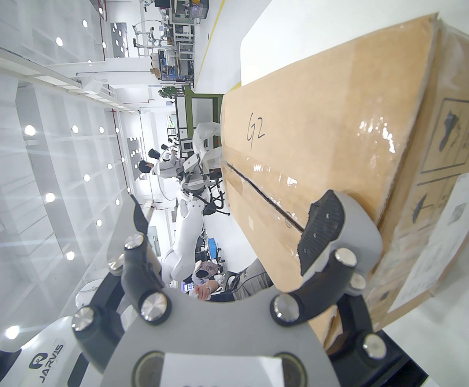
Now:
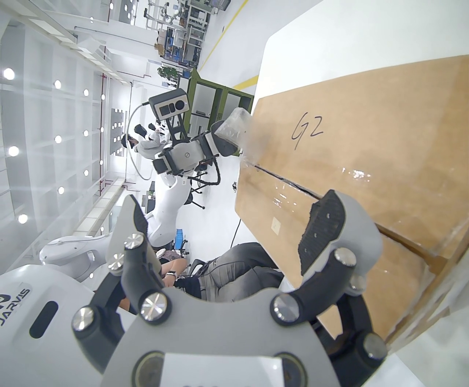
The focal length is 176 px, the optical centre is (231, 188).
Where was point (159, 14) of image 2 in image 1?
[147, 40]
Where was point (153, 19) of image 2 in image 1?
[143, 46]
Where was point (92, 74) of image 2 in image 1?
[103, 111]
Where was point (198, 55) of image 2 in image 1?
[192, 67]
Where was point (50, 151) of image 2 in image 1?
[82, 190]
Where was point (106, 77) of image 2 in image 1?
[115, 111]
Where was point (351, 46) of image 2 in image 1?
[322, 30]
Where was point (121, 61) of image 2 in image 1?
[125, 93]
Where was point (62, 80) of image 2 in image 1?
[78, 124]
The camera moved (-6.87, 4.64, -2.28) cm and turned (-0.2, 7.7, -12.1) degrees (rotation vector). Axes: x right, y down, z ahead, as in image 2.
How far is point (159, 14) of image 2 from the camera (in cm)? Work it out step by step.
Same point in image 1: (147, 40)
Lens distortion: too large to triangulate
Depth ~ 448.1 cm
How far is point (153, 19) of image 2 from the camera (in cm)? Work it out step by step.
Same point in image 1: (143, 46)
Lens distortion: too large to triangulate
Depth ~ 452.6 cm
